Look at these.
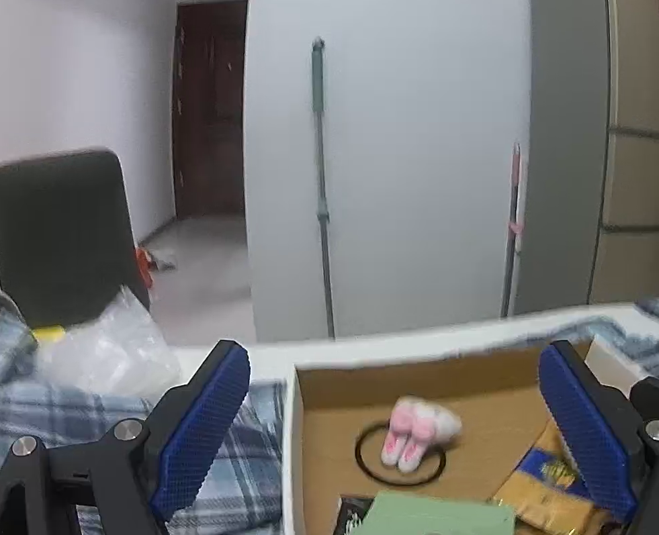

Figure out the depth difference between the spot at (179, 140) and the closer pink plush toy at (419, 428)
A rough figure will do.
12 feet

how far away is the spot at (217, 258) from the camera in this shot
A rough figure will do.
10 feet

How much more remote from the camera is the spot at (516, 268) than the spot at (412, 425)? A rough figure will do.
4 feet

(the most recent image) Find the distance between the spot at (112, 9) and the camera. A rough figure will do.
7 feet

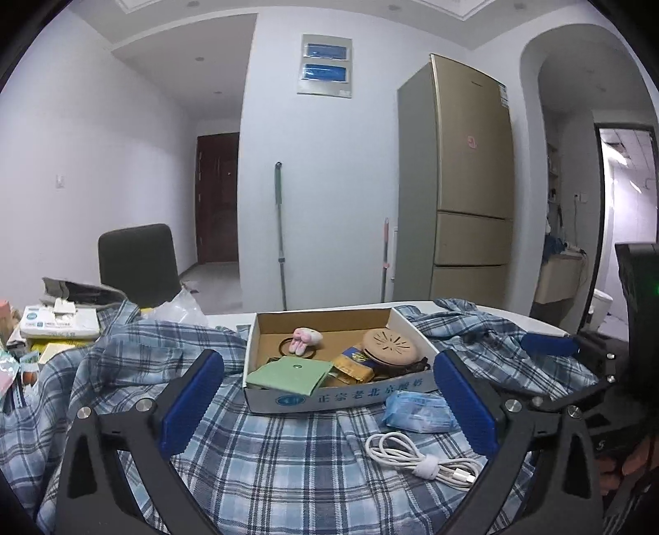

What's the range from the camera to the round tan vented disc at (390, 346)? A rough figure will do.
1 foot

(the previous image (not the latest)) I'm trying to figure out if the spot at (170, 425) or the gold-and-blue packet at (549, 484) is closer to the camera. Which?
the spot at (170, 425)

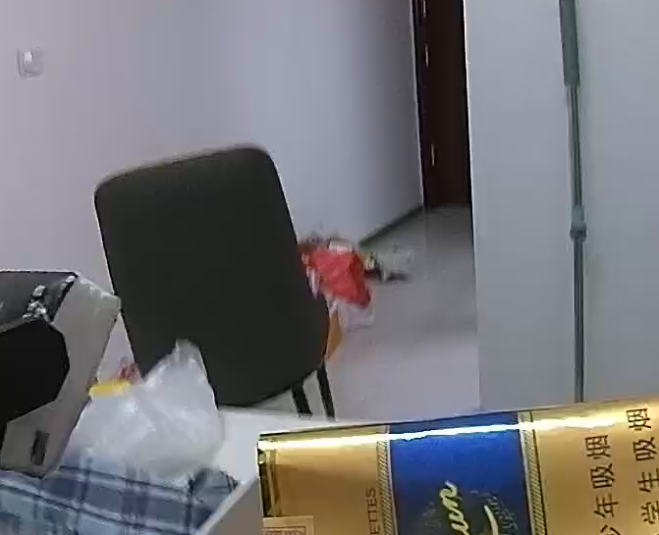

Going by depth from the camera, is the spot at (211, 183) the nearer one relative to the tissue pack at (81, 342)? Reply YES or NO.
NO

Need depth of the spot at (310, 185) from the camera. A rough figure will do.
10 feet

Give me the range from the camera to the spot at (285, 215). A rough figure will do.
4 feet

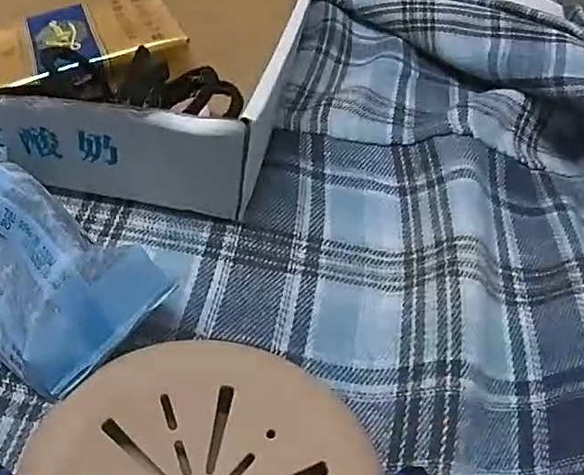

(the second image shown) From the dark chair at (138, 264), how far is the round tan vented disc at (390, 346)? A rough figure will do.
3 feet

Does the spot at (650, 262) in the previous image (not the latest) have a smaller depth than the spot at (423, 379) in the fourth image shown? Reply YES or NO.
NO

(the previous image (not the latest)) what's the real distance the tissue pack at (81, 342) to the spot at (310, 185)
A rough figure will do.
10 feet

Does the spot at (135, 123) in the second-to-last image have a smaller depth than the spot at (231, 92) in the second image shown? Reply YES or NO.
YES

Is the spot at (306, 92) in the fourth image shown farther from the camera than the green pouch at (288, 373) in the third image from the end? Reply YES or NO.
NO

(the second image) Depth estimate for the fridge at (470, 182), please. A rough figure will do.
3 feet

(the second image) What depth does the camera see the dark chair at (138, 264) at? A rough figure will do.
3 feet

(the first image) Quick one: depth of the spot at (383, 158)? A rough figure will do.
4 feet

